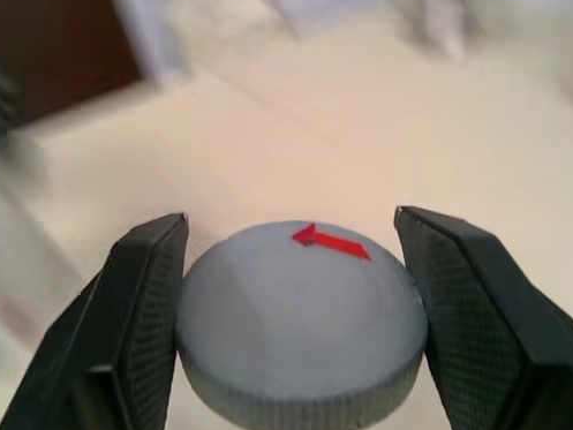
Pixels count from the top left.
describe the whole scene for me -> Two dark gripper jaws sit on either side of a rounded grey object with a ridged side and a red arrow on top. Behind it is a pale, cream-coloured surface. The background is very blurry, with a dark brown patch at the upper left and some indistinct shapes along the top.
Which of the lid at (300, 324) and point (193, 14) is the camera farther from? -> point (193, 14)
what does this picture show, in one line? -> A close-up of a grey, cap-like object with a red arrow on it between two dark gripper jaws, over a blurry pale surface.
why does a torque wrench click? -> It clicks to tell you the set torque has been reached, so you don't overtighten the fastener.
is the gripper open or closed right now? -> It's partly open, with the jaws on either side of a rounded object.
